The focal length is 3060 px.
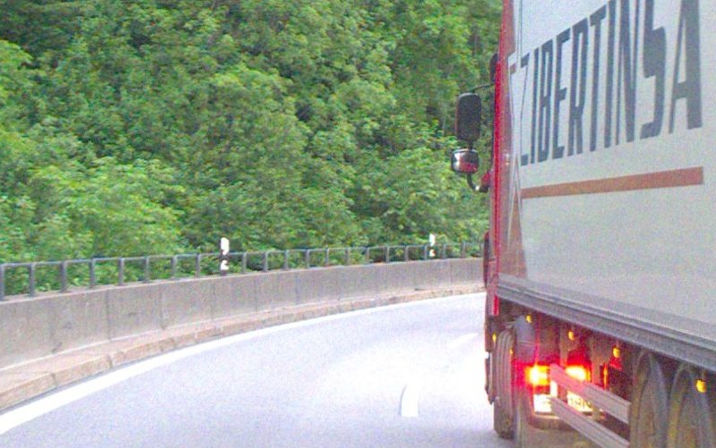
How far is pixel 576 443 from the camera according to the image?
1954 cm

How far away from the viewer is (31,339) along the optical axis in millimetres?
32806

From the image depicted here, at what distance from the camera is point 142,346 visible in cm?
3850

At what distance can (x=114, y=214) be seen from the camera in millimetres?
78351

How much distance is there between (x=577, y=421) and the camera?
19458 millimetres

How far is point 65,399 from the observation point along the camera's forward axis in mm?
29191

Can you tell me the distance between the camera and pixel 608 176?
661 inches
